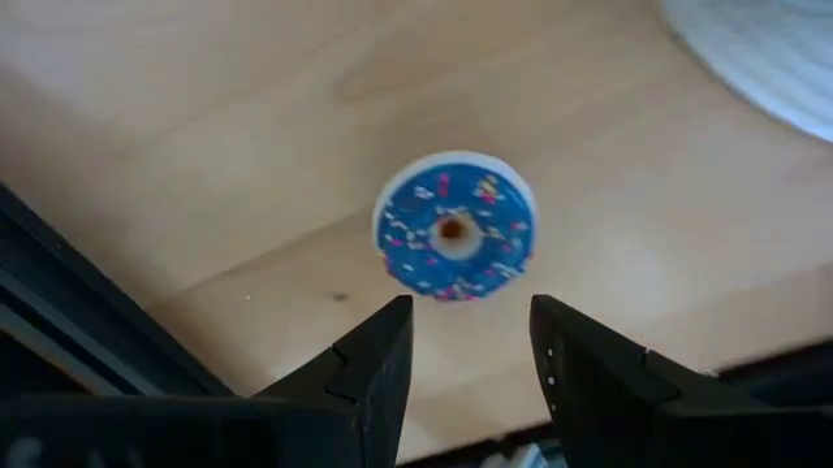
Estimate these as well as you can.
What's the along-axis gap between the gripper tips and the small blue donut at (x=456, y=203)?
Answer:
approximately 21 mm
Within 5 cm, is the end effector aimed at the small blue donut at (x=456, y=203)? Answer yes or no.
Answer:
yes
